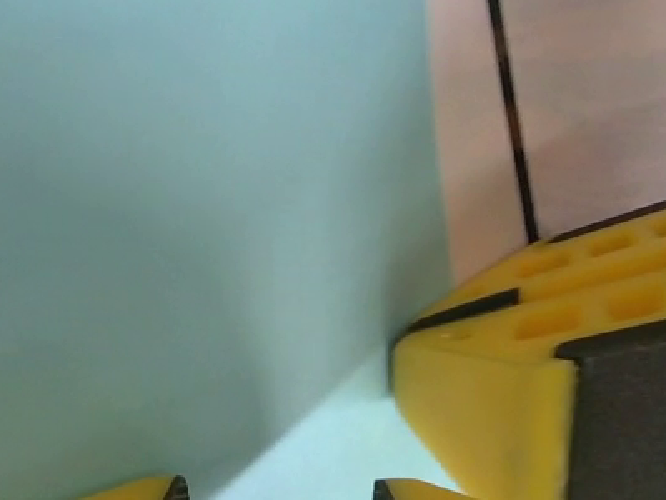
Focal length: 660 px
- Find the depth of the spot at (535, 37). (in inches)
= 5.4
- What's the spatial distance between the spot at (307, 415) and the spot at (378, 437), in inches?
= 0.7
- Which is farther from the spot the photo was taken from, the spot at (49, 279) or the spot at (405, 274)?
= spot at (405, 274)
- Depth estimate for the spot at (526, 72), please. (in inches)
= 5.4
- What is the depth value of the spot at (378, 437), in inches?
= 4.9
